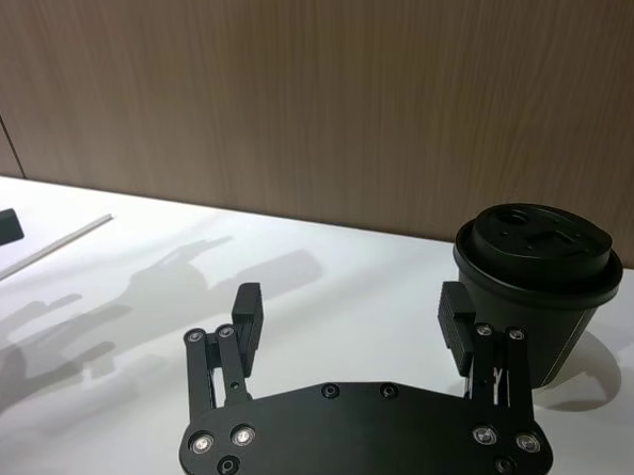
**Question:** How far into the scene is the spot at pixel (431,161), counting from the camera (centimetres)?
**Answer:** 39.1 centimetres

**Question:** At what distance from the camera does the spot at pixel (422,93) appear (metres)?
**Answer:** 0.364 metres

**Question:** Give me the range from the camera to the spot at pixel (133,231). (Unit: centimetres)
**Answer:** 46.3 centimetres

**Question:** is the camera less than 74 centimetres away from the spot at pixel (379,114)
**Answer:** yes

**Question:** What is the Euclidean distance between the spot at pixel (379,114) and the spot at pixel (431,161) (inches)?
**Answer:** 2.6 inches

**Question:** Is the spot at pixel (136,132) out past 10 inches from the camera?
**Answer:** yes

